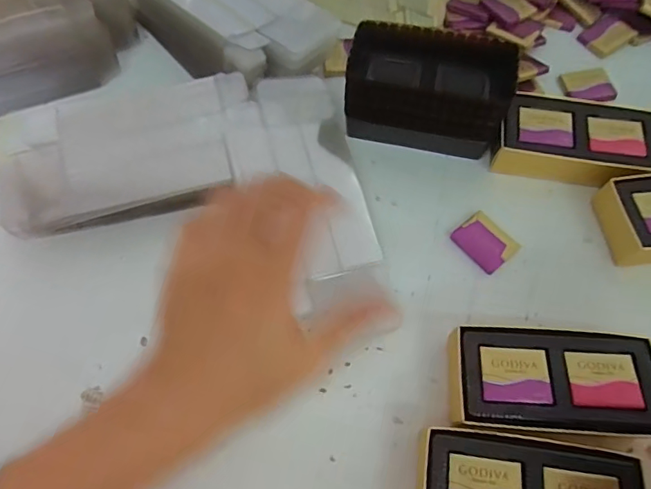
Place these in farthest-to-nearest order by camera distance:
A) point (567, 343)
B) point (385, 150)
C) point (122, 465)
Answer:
point (385, 150) > point (567, 343) > point (122, 465)

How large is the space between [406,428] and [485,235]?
14.5 centimetres

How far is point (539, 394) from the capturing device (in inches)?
10.85

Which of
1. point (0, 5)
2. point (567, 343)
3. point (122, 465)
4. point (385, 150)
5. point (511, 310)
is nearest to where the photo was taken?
point (122, 465)

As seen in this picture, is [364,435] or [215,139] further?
[215,139]

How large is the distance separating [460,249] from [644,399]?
0.140 metres

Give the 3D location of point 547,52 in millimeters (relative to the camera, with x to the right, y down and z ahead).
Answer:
(194, -168, 424)

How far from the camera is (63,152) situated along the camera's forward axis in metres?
0.342

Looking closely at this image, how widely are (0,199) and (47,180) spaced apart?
3.7cm

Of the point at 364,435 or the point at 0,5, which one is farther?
the point at 0,5

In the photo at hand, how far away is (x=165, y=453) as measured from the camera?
21.6cm

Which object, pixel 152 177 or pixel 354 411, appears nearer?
pixel 354 411

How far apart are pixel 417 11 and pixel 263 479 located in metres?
0.381

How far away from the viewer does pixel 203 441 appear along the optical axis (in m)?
0.219

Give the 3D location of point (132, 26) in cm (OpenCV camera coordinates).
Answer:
(-17.2, -19.5, 43.1)

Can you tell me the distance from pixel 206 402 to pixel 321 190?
4.35 inches

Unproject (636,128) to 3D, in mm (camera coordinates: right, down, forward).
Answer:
(229, -85, 356)

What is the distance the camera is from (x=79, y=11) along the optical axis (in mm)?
387

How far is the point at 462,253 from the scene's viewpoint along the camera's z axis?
0.347 metres

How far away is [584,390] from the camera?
27.5cm

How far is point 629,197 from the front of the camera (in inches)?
13.03

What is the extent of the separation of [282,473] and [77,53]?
35.7 cm

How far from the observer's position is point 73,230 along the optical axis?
334 millimetres
